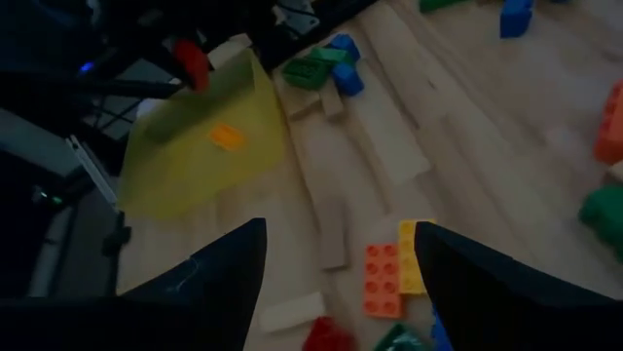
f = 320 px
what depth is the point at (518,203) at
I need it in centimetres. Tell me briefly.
From the viewpoint of this photo, the point at (518,203) is 27.2 centimetres away.
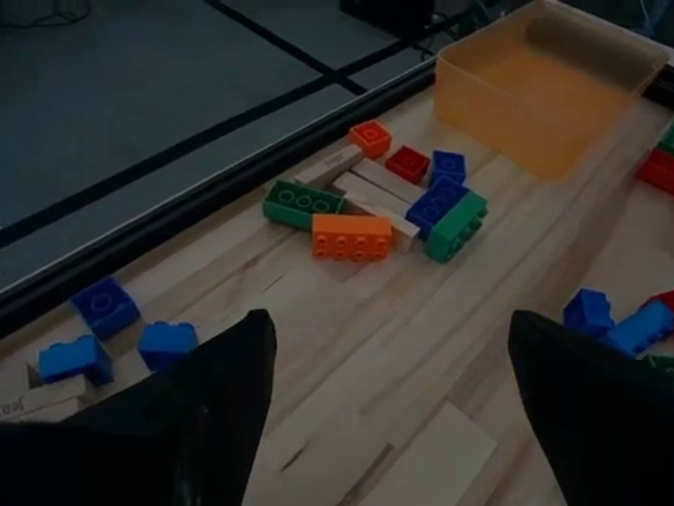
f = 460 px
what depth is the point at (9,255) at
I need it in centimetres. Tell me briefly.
From the viewpoint of this photo, the point at (9,255) is 140.3 centimetres away.
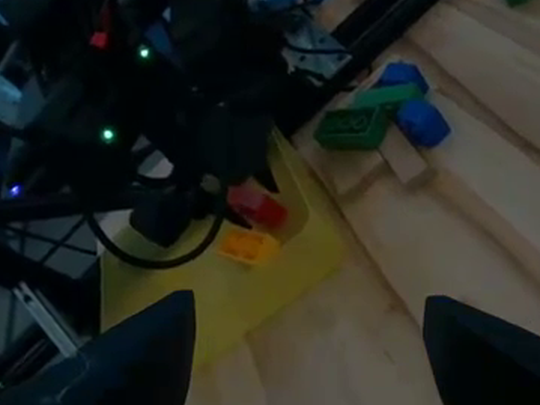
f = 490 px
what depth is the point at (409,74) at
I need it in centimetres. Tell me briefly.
From the viewpoint of this photo, the point at (409,74) is 44.6 centimetres away.
